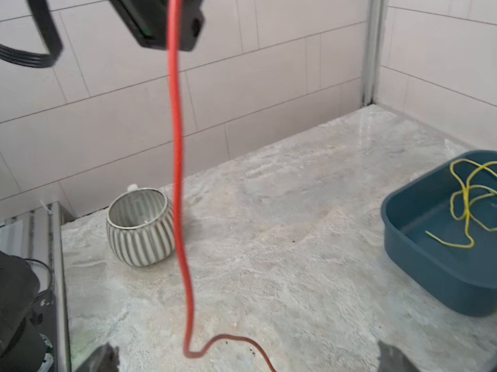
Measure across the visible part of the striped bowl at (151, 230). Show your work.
Physical span ≈ 10.8 cm
Edge pixels: (136, 188), (142, 265)
Span in the image = sqrt((142 - 136)^2 + (265 - 188)^2) = 77 px
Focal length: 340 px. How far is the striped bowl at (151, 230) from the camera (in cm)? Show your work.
Depth = focal length * physical span / span in the image = 340 * 10.8 / 77 = 47.7 cm
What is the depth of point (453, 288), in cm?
36.6
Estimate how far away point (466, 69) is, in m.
0.63
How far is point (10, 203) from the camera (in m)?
0.60
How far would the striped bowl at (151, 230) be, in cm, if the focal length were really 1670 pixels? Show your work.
Depth = focal length * physical span / span in the image = 1670 * 10.8 / 77 = 234.2 cm
